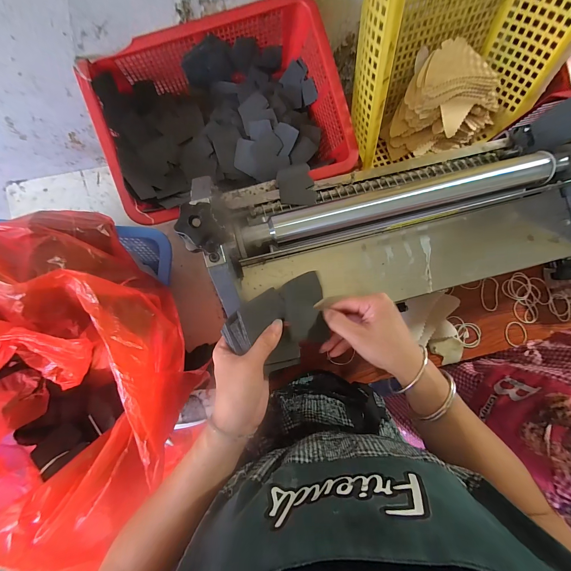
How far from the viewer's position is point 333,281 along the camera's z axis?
37.4cm

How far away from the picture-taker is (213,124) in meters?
0.513

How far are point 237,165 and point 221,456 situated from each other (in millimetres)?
450

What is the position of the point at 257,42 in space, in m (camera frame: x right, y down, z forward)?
(-0.050, -0.435, 0.488)

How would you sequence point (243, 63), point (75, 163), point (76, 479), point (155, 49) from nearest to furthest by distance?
1. point (76, 479)
2. point (155, 49)
3. point (243, 63)
4. point (75, 163)

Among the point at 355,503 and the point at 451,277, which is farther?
the point at 451,277

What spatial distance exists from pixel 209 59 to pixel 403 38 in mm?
340

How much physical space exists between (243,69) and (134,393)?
1.912 feet

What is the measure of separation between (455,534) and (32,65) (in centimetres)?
74.5

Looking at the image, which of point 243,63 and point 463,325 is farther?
point 463,325

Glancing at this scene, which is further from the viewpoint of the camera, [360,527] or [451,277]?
[451,277]

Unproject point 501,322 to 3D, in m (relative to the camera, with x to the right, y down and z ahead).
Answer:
(0.475, 0.081, 0.601)

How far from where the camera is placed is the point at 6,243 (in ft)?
1.116

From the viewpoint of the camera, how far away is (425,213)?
1.194ft

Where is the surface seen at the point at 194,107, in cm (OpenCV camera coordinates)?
(-17.6, -34.5, 52.8)

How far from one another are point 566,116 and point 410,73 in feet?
0.883

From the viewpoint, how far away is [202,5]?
424 millimetres

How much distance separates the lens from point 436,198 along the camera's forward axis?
1.187 feet

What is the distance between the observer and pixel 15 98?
0.465 m

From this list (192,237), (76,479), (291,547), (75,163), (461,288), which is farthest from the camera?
(75,163)

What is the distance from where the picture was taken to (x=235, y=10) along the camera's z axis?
1.456ft

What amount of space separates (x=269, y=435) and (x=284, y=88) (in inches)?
23.17

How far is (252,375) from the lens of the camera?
275mm
